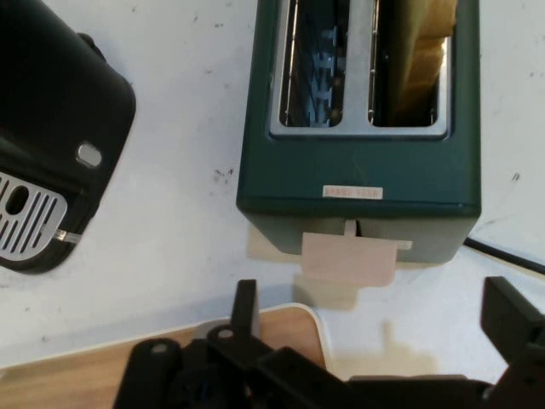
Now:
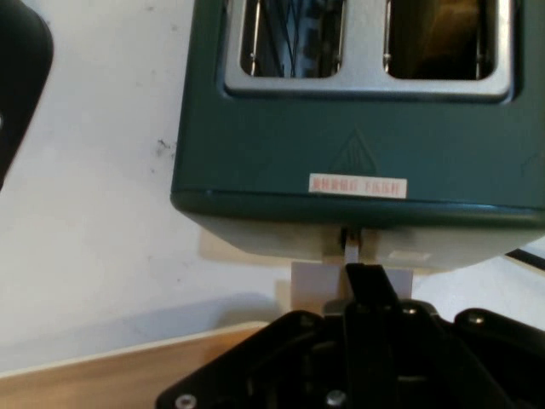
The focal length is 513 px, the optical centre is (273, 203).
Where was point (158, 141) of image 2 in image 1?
[215, 171]
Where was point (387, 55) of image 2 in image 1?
[371, 111]
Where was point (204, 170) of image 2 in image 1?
[257, 185]
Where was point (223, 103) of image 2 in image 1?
[269, 143]
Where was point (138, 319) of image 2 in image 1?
[201, 305]
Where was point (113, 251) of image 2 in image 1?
[182, 254]
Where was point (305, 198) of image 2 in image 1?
[320, 201]
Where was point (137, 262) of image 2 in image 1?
[200, 262]
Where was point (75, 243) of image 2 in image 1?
[153, 248]
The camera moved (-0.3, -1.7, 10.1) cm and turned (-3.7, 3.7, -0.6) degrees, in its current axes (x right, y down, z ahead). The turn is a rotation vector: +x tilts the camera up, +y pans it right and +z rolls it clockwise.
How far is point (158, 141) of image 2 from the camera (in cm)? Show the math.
In image 1: (215, 171)
Lens distortion: small
Corrected for the turn = (215, 171) rotated by (3.7, -3.7, 0.6) degrees = (181, 136)
Parallax in x = 181 - 158 = 23 px
Pixels from centre = 181 - 273 = -92 px
Depth = (focal length × move right - pixels from centre × move ahead) / parallax = (513 × (-0.3) - (-92) × 10.1) / 23 = (-153.9 - (-929.2)) / 23 = 775.3 / 23 = 33.7 cm
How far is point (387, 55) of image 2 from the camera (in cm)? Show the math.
In image 1: (371, 111)
Lens distortion: small
Corrected for the turn = (371, 111) rotated by (3.7, -3.7, 0.6) degrees = (339, 78)
Parallax in x = 339 - 387 = -48 px
Pixels from centre = 339 - 273 = 66 px
Depth = (focal length × move right - pixels from centre × move ahead) / parallax = (513 × (-0.3) - 66 × 10.1) / (-48) = (-153.9 - 666.6) / (-48) = -820.5 / (-48) = 17.1 cm
